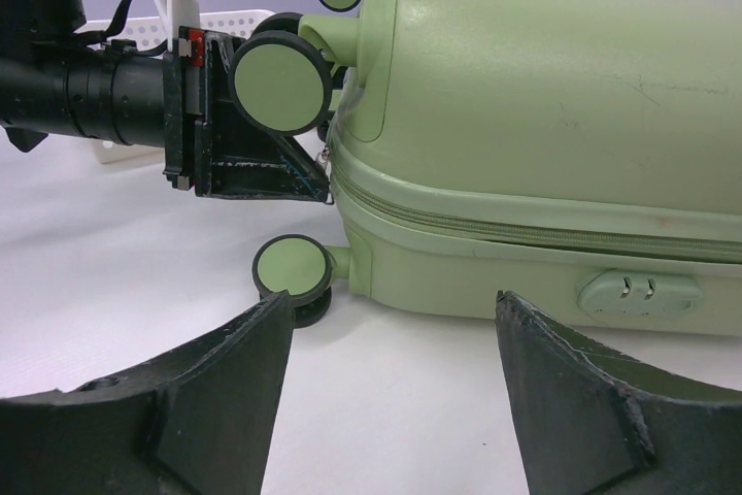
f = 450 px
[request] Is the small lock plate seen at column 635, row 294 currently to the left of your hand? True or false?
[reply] False
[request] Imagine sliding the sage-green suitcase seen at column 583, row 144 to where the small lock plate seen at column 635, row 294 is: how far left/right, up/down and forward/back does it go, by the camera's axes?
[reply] Right by 5.7 centimeters, down by 8.3 centimeters and forward by 5.6 centimeters
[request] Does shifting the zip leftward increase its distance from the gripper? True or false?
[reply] False
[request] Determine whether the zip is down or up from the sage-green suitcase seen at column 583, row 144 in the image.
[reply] Down
